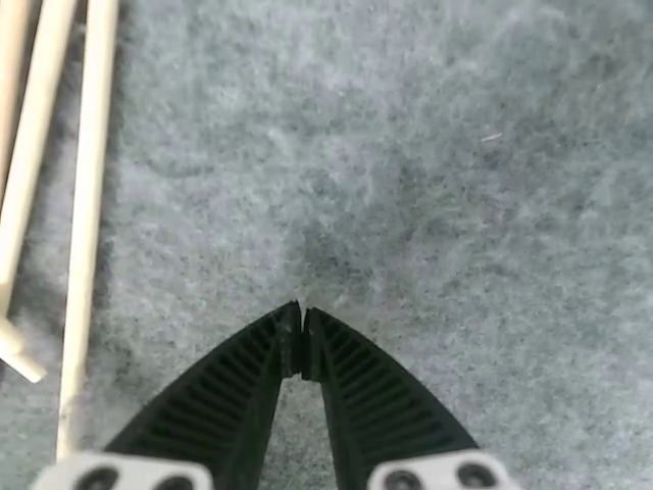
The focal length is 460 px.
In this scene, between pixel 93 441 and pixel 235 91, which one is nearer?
pixel 235 91

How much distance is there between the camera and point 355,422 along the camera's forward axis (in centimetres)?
8.7

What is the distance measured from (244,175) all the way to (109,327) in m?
0.060

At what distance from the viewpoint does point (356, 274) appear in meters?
0.126

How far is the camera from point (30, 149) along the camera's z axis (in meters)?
0.109

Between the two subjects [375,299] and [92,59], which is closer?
[92,59]

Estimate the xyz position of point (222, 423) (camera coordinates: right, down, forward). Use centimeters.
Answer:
(-2.1, 3.3, 8.6)

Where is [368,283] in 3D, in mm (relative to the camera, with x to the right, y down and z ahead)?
(9, 10, 127)

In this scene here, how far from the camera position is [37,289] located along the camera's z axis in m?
0.126

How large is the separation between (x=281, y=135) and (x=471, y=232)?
56mm

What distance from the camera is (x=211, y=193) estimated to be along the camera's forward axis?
0.388 feet

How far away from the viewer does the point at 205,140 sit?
11.4 cm

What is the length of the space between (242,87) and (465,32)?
54 millimetres

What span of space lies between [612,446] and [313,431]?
0.097 metres

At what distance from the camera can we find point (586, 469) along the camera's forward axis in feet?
0.498

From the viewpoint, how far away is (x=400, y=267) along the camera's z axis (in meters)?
0.126

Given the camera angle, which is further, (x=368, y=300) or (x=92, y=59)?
(x=368, y=300)

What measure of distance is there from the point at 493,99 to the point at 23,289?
0.133 m

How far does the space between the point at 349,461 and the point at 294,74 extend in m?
0.084

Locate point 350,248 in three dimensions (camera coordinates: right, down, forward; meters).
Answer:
(0.004, 0.001, 0.123)

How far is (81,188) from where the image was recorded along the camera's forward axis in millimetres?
113
